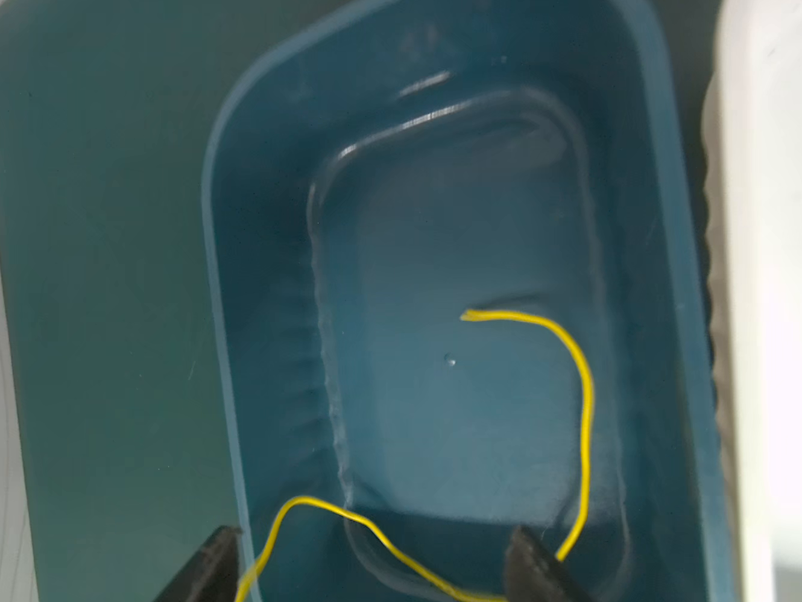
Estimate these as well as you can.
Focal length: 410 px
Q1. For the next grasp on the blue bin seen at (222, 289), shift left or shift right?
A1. Confirmed: left.

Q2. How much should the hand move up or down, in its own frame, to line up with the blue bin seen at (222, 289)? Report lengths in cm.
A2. Move 2.1 cm up.

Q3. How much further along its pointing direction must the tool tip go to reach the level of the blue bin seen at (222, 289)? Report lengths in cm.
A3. Approximately 10.2 cm.

